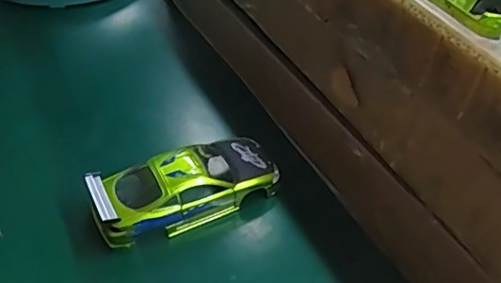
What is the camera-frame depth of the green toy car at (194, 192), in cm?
36.3
